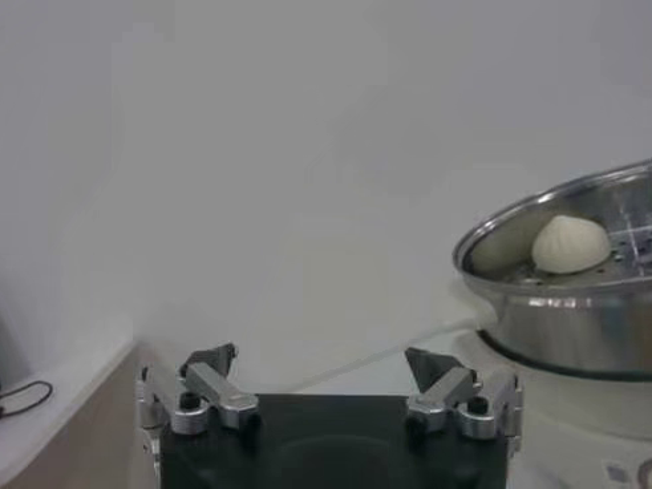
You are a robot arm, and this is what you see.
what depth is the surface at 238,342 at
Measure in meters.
0.77 m.
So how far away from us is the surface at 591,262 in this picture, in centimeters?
47 cm.
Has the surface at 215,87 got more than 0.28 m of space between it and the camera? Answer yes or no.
Yes.
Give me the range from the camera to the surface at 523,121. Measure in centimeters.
69 cm.
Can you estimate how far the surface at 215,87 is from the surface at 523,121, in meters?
0.49 m.
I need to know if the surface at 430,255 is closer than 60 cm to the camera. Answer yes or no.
No.
